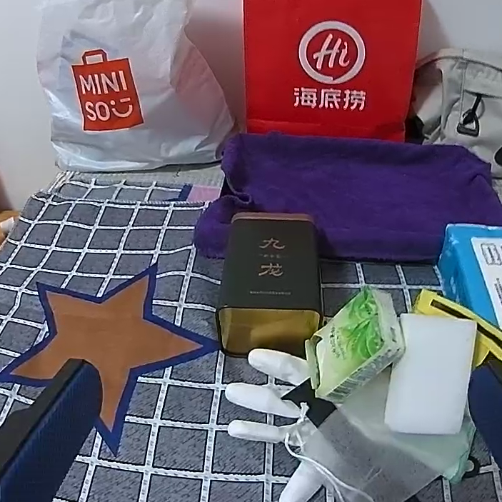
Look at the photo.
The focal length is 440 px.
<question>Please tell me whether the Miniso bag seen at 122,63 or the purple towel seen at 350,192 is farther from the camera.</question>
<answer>purple towel</answer>
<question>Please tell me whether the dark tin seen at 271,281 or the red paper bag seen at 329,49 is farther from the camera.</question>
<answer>red paper bag</answer>
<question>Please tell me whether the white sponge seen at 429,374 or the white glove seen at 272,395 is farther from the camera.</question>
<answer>white glove</answer>
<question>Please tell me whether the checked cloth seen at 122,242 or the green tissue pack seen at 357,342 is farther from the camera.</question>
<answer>checked cloth</answer>
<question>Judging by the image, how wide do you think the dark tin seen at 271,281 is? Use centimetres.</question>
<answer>7.8</answer>
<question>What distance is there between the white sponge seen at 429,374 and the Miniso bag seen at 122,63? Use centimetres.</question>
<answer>44.0</answer>
